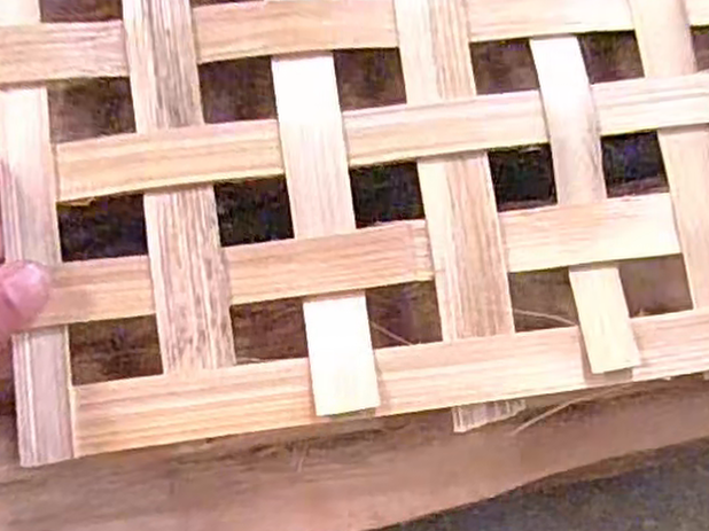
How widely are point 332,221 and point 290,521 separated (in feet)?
0.413

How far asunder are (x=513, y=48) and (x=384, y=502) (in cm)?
19.8

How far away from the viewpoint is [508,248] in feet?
1.088

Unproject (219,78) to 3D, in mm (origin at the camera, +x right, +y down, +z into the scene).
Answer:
(-52, -73, 343)

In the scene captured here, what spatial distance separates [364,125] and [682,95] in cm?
13.1

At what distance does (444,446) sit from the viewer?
0.348 metres

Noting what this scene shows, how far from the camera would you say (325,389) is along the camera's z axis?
1.019 feet

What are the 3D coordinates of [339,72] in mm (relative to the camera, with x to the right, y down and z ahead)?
(-5, -77, 348)

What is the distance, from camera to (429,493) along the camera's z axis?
346 millimetres

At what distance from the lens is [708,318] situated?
0.322 meters

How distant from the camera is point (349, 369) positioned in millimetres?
315

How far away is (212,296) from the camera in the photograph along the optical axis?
1.059 ft

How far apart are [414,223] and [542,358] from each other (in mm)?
73

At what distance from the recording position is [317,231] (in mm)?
332

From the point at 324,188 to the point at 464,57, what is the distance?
81 millimetres

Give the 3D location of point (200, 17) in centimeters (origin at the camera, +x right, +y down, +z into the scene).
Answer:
(-6.0, -9.8, 34.9)

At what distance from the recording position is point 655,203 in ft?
1.098

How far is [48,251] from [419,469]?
170mm
